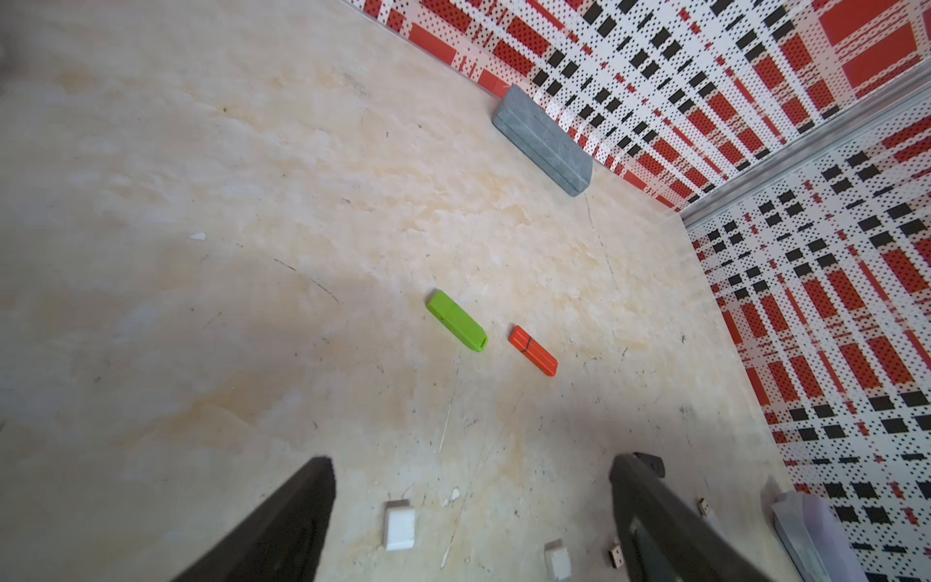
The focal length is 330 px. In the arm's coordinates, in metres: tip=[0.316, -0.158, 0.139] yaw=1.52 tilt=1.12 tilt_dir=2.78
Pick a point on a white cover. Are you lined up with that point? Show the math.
White cover: pixel (401, 527)
Spot straight below the gripper: (346, 489)
Offset right in the image: about 0.033 m
Offset up in the image: about -0.017 m
Image right, in the arm's axes = (cos(yaw), sin(yaw)) = (cos(1.52), sin(1.52)) = (0.051, 0.999)
Image up, in the arm's axes = (-sin(yaw), cos(yaw)) = (-0.999, 0.051)
Move = offset right * image right + offset up * image up = 0.033 * (0.051, 0.999) + (-0.017) * (-0.999, 0.051) = (0.019, 0.032) m
New position = tip + move = (0.316, -0.158) + (0.019, 0.032) = (0.335, -0.126) m
Length of the move = sqrt(0.019^2 + 0.032^2) = 0.037 m
Lined up (within 0.02 m)? 0.037 >= 0.02, so no
